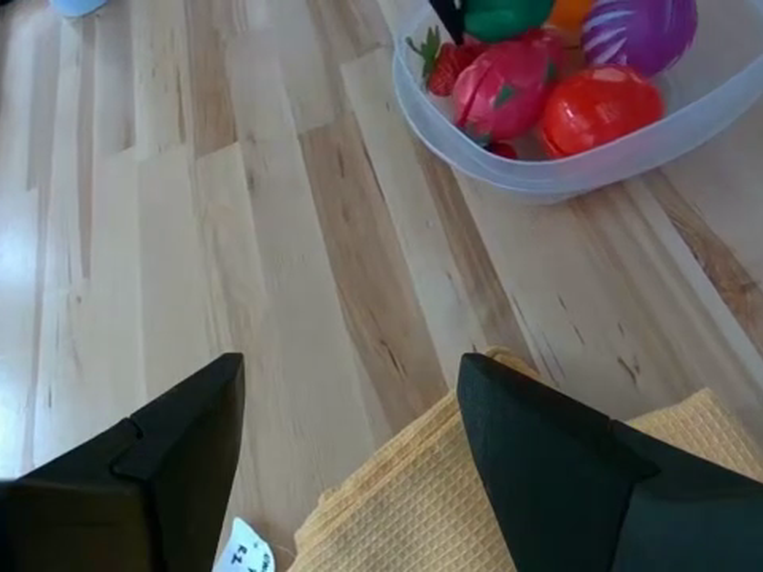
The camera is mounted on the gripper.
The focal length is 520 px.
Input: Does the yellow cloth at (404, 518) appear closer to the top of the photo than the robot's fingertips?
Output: No
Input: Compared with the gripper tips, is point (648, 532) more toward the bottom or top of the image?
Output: Bottom
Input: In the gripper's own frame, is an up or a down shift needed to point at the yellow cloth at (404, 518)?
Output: Down
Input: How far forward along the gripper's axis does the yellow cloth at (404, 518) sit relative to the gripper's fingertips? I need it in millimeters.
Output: 72 millimeters
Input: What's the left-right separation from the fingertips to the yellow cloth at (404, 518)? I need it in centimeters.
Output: Right 2.7 centimeters
